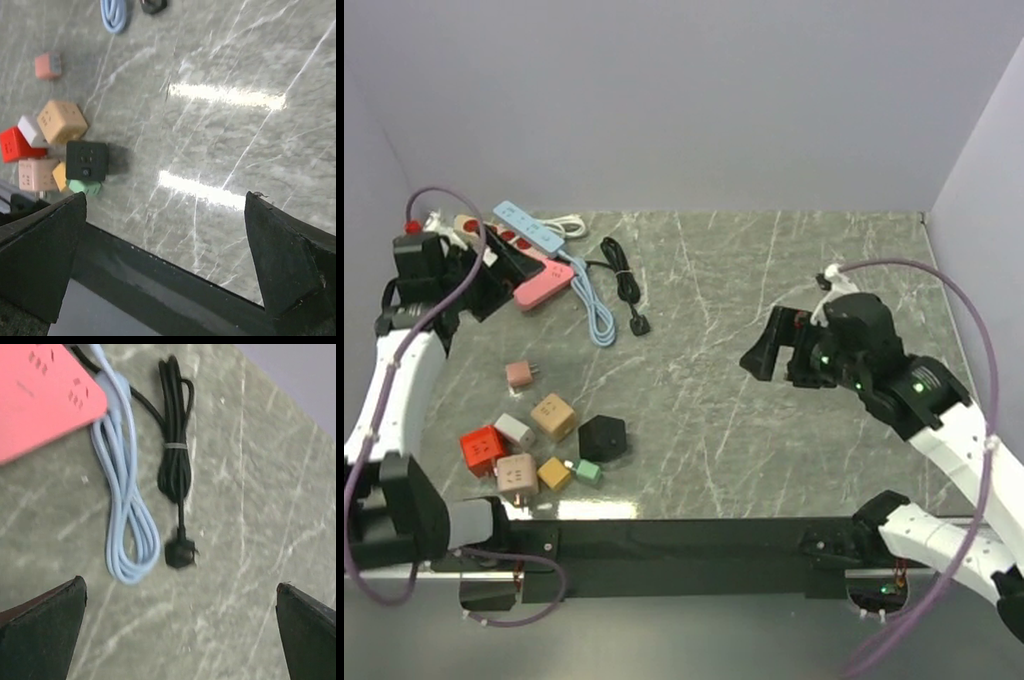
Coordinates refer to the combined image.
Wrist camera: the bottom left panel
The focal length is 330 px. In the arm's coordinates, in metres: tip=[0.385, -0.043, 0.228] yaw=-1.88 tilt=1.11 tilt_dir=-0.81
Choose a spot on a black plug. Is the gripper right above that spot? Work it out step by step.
Black plug: at (181, 553)
Spot straight below the gripper: (27, 570)
Error right in the picture ≈ 0.167 m
Error up in the picture ≈ 0.019 m
Picture right, in the arm's axes = (cos(yaw), sin(yaw)) = (cos(-1.88), sin(-1.88)) = (-0.304, -0.953)
Picture up, in the arm's axes = (-sin(yaw), cos(yaw)) = (0.953, -0.304)
Move = error right × picture right + error up × picture up = 0.167 × (-0.304, -0.953) + 0.019 × (0.953, -0.304) = (-0.033, -0.165) m
Target = tip + move = (0.385, -0.043) + (-0.033, -0.165) = (0.352, -0.208) m
Length of the move = √((-0.033)² + (-0.165)²) = 0.168 m
Lined up (within 0.02 m)? 0.168 ≥ 0.02, so no
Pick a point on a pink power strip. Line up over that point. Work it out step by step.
Pink power strip: at (17, 395)
Spot straight below the gripper: (27, 570)
Error right in the picture ≈ -0.028 m
Error up in the picture ≈ 0.136 m
Picture right, in the arm's axes = (cos(yaw), sin(yaw)) = (cos(-1.88), sin(-1.88)) = (-0.304, -0.953)
Picture up, in the arm's axes = (-sin(yaw), cos(yaw)) = (0.953, -0.304)
Move = error right × picture right + error up × picture up = -0.028 × (-0.304, -0.953) + 0.136 × (0.953, -0.304) = (0.138, -0.015) m
Target = tip + move = (0.385, -0.043) + (0.138, -0.015) = (0.523, -0.058) m
Length of the move = √(0.138² + (-0.015)²) = 0.139 m
Lined up before the move (within 0.02 m)? 0.139 ≥ 0.02, so no
